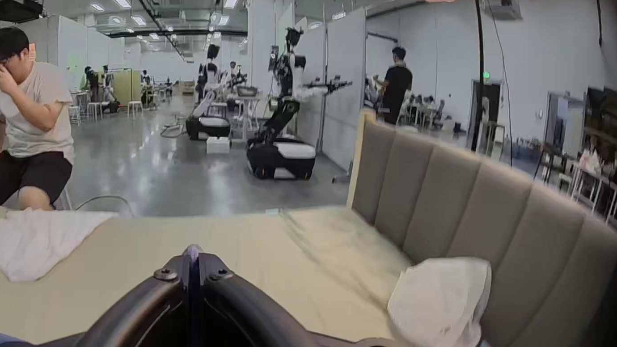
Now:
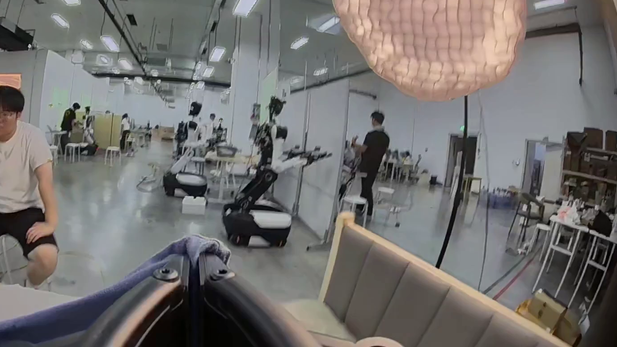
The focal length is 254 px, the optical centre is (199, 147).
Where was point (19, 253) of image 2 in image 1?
[47, 200]
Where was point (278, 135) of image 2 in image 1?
[297, 64]
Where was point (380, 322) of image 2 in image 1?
[411, 217]
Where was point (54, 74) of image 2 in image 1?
[68, 39]
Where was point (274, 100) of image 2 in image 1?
[291, 31]
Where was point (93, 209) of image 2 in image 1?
[118, 159]
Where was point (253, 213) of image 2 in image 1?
[277, 144]
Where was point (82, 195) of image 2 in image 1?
[107, 148]
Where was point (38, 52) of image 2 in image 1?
[50, 19]
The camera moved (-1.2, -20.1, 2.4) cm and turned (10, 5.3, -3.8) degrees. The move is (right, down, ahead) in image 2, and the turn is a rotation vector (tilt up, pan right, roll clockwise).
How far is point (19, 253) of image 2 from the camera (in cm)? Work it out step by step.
Match in image 1: (47, 200)
Lens distortion: too large to triangulate
Estimated depth: about 162.4 cm
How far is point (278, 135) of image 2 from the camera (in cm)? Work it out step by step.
Match in image 1: (297, 64)
Lens distortion: too large to triangulate
Estimated depth: about 229.0 cm
